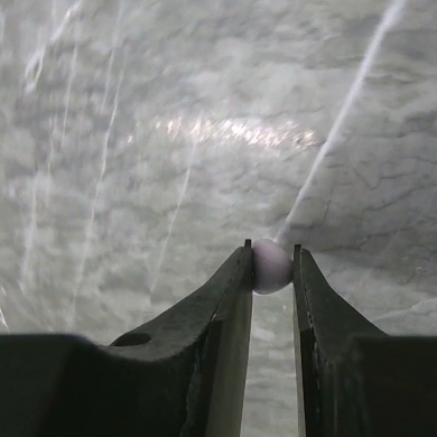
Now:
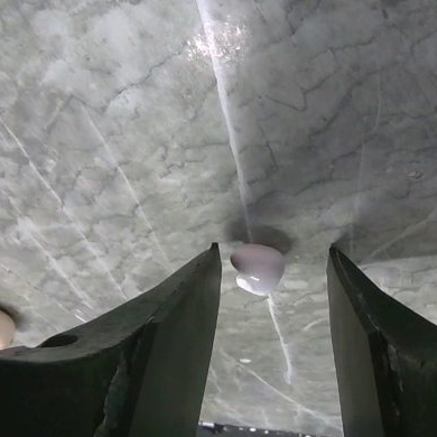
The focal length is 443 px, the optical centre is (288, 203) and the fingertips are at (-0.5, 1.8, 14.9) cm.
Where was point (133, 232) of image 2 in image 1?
[149, 230]
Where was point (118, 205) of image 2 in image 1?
[156, 200]
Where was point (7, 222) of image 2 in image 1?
[22, 171]
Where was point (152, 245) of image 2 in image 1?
[156, 249]
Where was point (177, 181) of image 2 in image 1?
[230, 201]
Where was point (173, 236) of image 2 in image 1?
[184, 248]
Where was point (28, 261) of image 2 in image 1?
[1, 217]
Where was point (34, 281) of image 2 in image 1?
out of view
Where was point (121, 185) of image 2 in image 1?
[177, 184]
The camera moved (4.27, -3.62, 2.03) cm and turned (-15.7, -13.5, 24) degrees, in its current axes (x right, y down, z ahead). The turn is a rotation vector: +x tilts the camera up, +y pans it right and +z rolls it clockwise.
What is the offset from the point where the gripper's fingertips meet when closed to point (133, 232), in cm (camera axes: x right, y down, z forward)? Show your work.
Same point in image 1: (149, 230)
Lens distortion: small
Without the rotation = (149, 230) rotated by (15.7, 13.5, -24) degrees = (252, 143)
Disparity in x = 252 - 133 = 119 px
Pixels from centre = 252 - 288 = -36 px
Depth = (focal length * move right - pixels from centre * move ahead) / disparity = (443 * 4.27 - (-36) * 2.03) / 119 = (1891.61 - (-73.08)) / 119 = 1964.69 / 119 = 16.5 cm
Right of the camera = (x - centre x) * depth / focal length = (133 - 288) * 16.5 / 443 = -5.8 cm
Down from the camera = (y - centre y) * depth / focal length = (232 - 203) * 16.5 / 443 = 1.1 cm
Offset = (right, down, depth) - fingertips = (-5.8, 1.1, 16.5) - (-0.5, 1.8, 14.9) = (-5.3, -0.7, 1.6) cm
Between the fingers? no
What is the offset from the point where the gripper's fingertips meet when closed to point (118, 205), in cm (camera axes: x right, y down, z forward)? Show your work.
Same point in image 1: (156, 200)
Lens distortion: small
Without the rotation = (156, 200) rotated by (15.7, 13.5, -24) degrees = (245, 114)
Disparity in x = 245 - 118 = 127 px
Pixels from centre = 245 - 288 = -43 px
Depth = (focal length * move right - pixels from centre * move ahead) / disparity = (443 * 4.27 - (-43) * 2.03) / 127 = (1891.61 - (-87.29)) / 127 = 1978.9 / 127 = 15.6 cm
Right of the camera = (x - centre x) * depth / focal length = (118 - 288) * 15.6 / 443 = -6.0 cm
Down from the camera = (y - centre y) * depth / focal length = (205 - 203) * 15.6 / 443 = 0.1 cm
Offset = (right, down, depth) - fingertips = (-6.0, 0.1, 15.6) - (-0.5, 1.8, 14.9) = (-5.5, -1.7, 0.7) cm
Between the fingers? no
